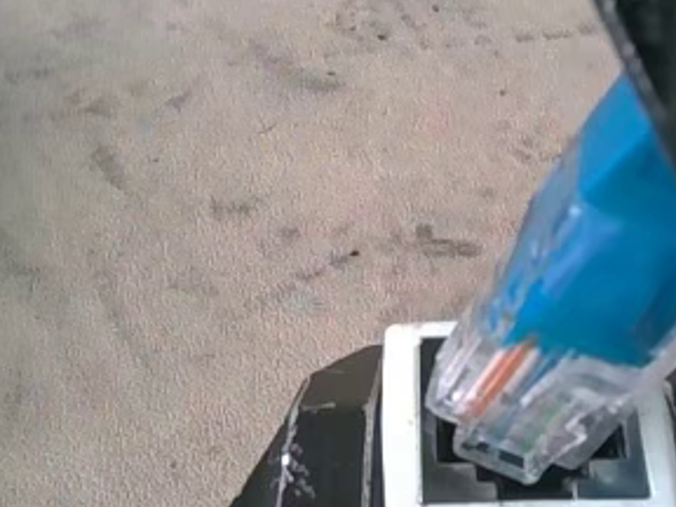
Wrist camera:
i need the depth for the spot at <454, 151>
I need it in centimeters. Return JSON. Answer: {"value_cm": 12}
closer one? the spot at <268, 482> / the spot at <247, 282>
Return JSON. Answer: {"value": "spot at <268, 482>"}
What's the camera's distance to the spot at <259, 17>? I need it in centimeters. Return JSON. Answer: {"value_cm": 14}
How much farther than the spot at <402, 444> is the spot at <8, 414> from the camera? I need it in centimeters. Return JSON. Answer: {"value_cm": 3}
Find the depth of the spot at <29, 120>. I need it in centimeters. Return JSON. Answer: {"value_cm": 13}
